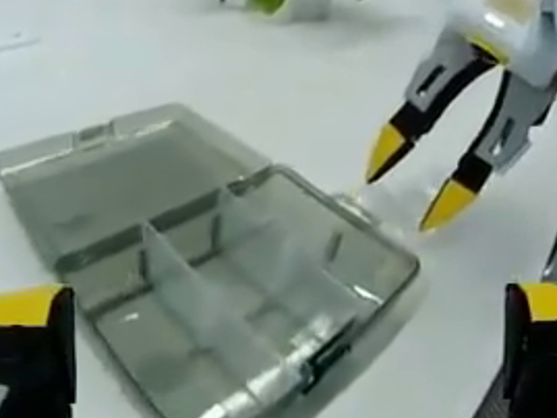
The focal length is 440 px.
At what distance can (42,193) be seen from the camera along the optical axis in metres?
0.25

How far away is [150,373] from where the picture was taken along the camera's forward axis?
0.21m

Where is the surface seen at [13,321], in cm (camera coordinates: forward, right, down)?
(9.1, -6.3, 3.1)

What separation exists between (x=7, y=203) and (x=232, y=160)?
169 mm

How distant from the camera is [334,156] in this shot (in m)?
0.39

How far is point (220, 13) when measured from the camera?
0.64 m

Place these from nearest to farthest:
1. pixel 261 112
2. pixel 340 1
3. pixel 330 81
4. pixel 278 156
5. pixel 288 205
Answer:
1. pixel 288 205
2. pixel 278 156
3. pixel 261 112
4. pixel 330 81
5. pixel 340 1

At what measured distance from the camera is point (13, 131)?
0.33 meters

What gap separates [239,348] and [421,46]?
65.8 cm

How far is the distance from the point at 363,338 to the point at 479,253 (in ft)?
0.44

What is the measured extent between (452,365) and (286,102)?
1.032 feet

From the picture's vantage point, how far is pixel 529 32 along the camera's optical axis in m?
0.18

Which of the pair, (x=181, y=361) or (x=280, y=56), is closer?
(x=181, y=361)

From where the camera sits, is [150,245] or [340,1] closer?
[150,245]

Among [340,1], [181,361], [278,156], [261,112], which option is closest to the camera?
[181,361]

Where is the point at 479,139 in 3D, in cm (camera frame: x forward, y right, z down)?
(27.1, 13.5, -4.1)

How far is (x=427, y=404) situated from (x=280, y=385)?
101 millimetres

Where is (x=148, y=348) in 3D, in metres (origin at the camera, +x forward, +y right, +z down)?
(0.220, -0.068, 0.078)

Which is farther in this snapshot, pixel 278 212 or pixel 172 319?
pixel 278 212

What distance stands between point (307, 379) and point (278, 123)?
0.29 m

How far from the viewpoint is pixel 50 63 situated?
0.42 meters

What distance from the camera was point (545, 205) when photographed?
1.270ft

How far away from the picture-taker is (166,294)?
0.814 ft
